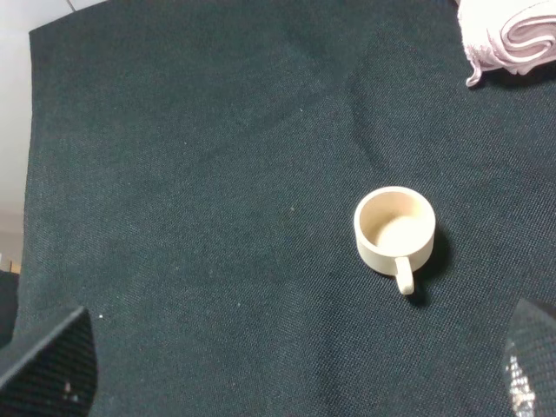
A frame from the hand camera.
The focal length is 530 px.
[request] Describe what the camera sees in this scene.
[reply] A small cream cup with a handle sits on a dark cloth that covers most of the surface. A folded or rolled pale pink cloth is in the top right corner. Blurry parts of the gripper show at the lower left and right edges.
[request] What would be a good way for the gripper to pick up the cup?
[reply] Gently grasp it by opposite sides of the rim.
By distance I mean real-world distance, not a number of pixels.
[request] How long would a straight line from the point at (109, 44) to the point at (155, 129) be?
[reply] Around 14.6 cm.
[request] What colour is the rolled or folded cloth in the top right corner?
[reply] It is pale pink.
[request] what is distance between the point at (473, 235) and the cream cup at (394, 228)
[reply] Around 5.6 cm.
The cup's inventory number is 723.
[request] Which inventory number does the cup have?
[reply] It is number 723.
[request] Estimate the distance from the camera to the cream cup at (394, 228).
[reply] Around 39.7 cm.
